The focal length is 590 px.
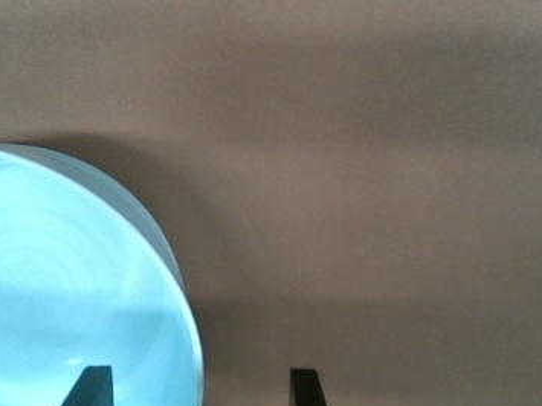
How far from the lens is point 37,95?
164 millimetres

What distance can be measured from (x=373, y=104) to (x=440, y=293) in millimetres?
64

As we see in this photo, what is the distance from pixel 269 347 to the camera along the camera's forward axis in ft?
0.626

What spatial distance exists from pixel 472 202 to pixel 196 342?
92mm

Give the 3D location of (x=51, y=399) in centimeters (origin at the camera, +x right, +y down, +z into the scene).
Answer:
(-7.2, 6.4, 19.1)

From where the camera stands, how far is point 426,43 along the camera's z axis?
16.5 centimetres

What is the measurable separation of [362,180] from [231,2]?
6.3 centimetres

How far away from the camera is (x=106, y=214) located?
0.175 metres

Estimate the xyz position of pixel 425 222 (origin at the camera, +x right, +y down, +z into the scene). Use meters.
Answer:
(0.046, 0.006, 0.180)

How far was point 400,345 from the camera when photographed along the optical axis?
0.630 ft

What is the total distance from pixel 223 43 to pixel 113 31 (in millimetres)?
30

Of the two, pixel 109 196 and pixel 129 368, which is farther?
pixel 129 368

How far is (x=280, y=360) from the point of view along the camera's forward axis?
193mm

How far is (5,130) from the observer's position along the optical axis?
0.550ft

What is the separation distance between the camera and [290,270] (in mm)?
183

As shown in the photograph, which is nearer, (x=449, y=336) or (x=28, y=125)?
(x=28, y=125)

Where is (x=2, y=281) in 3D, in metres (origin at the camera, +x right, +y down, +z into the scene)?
(-0.083, 0.024, 0.179)

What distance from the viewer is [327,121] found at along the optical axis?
170mm

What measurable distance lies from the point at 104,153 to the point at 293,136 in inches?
2.17

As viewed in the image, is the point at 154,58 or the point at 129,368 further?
the point at 129,368

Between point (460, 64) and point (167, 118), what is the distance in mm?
84
